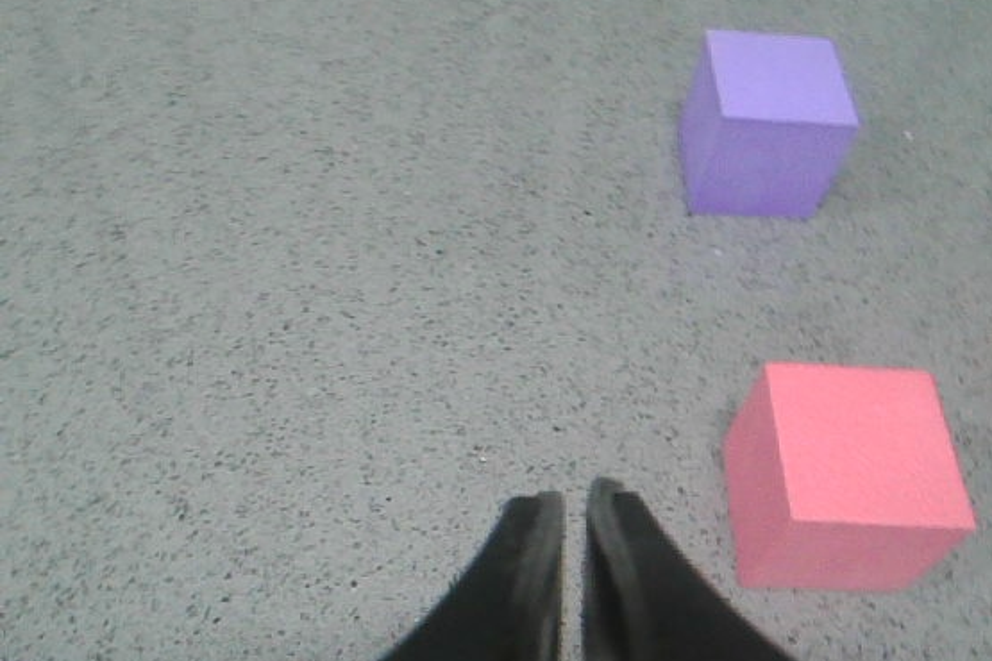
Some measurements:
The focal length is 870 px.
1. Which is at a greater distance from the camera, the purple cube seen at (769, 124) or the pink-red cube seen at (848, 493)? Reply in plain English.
The purple cube is farther.
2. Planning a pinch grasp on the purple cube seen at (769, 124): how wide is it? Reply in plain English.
Best guess: 0.086m.
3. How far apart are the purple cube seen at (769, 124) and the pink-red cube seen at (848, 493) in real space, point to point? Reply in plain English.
Straight line: 0.174m.
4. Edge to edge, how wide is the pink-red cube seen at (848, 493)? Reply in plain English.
roughly 0.080m
